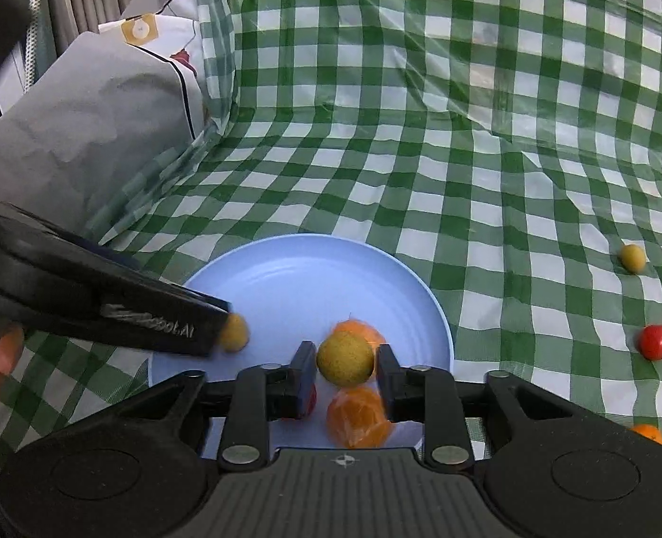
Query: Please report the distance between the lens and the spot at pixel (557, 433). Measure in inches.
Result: Roughly 2.2 in.
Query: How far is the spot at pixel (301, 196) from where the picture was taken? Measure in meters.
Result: Looks like 0.347 m.
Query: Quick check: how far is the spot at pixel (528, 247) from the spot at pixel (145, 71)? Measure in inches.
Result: Roughly 18.1 in in a straight line.
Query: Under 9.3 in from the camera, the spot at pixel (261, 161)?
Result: no
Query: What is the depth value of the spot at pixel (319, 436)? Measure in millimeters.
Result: Looks like 193 mm.
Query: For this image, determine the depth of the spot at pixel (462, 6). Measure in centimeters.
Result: It's 33.1 cm away.
